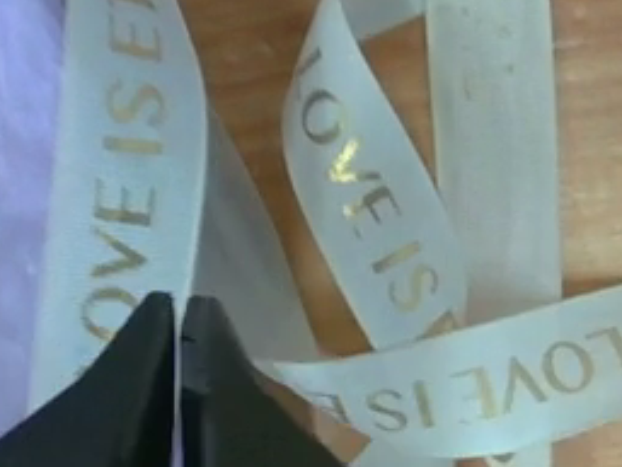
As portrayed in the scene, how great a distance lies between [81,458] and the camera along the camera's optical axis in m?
0.086

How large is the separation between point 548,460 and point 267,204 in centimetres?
7.4

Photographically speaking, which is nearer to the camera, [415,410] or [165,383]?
[165,383]

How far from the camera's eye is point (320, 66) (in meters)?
0.192

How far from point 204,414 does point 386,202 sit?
109 millimetres

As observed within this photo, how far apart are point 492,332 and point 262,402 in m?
0.098

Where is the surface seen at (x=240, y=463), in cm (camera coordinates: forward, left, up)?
(8.6, 0.6, -1.9)

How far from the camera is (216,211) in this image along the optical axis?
19.8cm

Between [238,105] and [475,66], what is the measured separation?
1.83 inches

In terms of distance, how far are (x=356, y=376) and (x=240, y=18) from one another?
0.239ft

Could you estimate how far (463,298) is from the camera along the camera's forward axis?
201 millimetres

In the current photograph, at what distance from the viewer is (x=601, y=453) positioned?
21.0cm

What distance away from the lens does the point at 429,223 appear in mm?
198

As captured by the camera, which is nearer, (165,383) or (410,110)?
(165,383)

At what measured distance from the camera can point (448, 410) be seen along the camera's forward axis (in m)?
0.191

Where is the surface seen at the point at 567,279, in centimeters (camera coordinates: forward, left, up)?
(20.5, -4.9, -0.9)

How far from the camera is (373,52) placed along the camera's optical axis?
0.202m

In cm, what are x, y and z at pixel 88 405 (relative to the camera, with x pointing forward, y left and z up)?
(10.0, 2.2, -1.7)

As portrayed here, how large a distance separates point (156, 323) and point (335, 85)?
76 mm

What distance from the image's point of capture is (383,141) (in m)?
0.194
